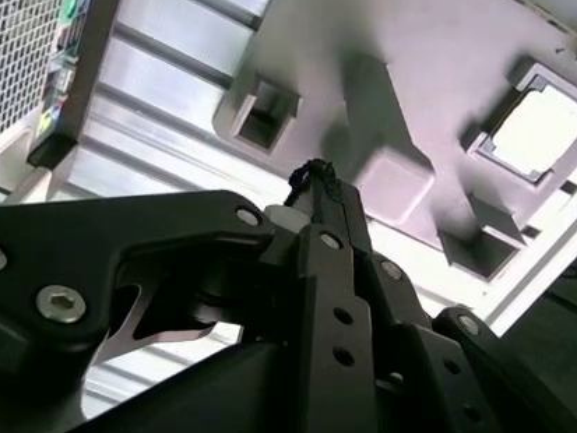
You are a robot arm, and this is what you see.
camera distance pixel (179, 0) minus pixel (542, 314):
-114.6 cm
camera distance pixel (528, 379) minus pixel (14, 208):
2.5 cm
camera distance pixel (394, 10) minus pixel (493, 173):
-4.8 cm
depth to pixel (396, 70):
33.1 cm
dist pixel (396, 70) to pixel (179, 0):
13.2 cm
